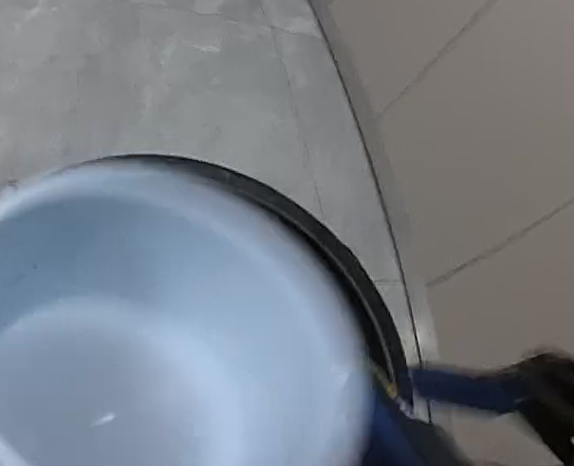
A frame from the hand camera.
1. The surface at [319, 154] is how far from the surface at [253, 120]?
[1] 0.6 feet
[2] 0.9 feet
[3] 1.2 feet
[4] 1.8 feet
1
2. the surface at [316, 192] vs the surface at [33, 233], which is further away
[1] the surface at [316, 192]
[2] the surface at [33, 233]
1
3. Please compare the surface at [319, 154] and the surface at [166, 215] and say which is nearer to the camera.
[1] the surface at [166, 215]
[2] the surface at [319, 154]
1
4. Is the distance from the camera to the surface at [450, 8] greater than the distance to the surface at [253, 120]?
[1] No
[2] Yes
1
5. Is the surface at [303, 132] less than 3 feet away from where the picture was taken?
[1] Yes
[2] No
2
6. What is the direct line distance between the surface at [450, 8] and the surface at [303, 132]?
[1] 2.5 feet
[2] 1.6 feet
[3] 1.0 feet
2
